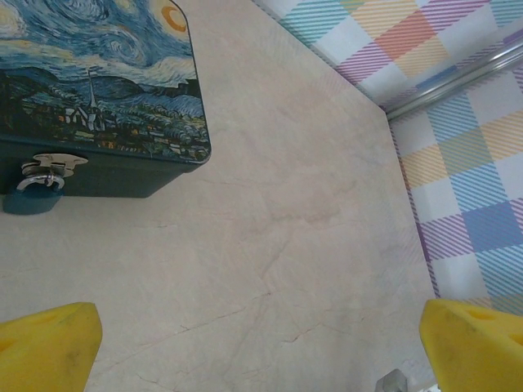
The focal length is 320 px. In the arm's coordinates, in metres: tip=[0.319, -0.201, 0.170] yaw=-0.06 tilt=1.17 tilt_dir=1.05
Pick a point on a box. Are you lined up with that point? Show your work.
Box: at (90, 73)
Going straight down, the gripper lands at: (72, 348)
Offset right in the picture ≈ -0.050 m (measured in the arm's xy plane; from this camera angle, the point appears right of the landing spot)
Offset up in the picture ≈ 0.121 m
Picture right, in the arm's axes = (cos(yaw), sin(yaw)) = (cos(-0.06), sin(-0.06)) = (0.998, -0.060)
Picture up, in the arm's axes = (-sin(yaw), cos(yaw)) = (0.060, 0.998)
Move = offset right × picture right + offset up × picture up = -0.050 × (0.998, -0.060) + 0.121 × (0.060, 0.998) = (-0.043, 0.124) m
Goal = tip + move = (0.319, -0.201) + (-0.043, 0.124) = (0.276, -0.077) m
Length of the move = √((-0.043)² + 0.124²) = 0.131 m
Lined up (within 0.02 m)? 0.131 ≥ 0.02, so no
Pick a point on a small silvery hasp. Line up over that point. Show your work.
Small silvery hasp: at (53, 162)
Going straight down, the gripper lands at: (72, 348)
Offset right in the picture ≈ -0.050 m
Offset up in the picture ≈ 0.075 m
Picture right, in the arm's axes = (cos(yaw), sin(yaw)) = (cos(-0.06), sin(-0.06)) = (0.998, -0.060)
Picture up, in the arm's axes = (-sin(yaw), cos(yaw)) = (0.060, 0.998)
Move = offset right × picture right + offset up × picture up = -0.050 × (0.998, -0.060) + 0.075 × (0.060, 0.998) = (-0.045, 0.078) m
Goal = tip + move = (0.319, -0.201) + (-0.045, 0.078) = (0.274, -0.123) m
Length of the move = √((-0.045)² + 0.078²) = 0.090 m
Already lined up (within 0.02 m)? 0.090 ≥ 0.02, so no
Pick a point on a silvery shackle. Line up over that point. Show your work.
Silvery shackle: at (27, 179)
Going straight down, the gripper lands at: (72, 348)
Offset right in the picture ≈ -0.055 m
Offset up in the picture ≈ 0.072 m
Picture right, in the arm's axes = (cos(yaw), sin(yaw)) = (cos(-0.06), sin(-0.06)) = (0.998, -0.060)
Picture up, in the arm's axes = (-sin(yaw), cos(yaw)) = (0.060, 0.998)
Move = offset right × picture right + offset up × picture up = -0.055 × (0.998, -0.060) + 0.072 × (0.060, 0.998) = (-0.051, 0.075) m
Goal = tip + move = (0.319, -0.201) + (-0.051, 0.075) = (0.268, -0.126) m
Length of the move = √((-0.051)² + 0.075²) = 0.091 m
Already lined up (within 0.02 m)? 0.091 ≥ 0.02, so no
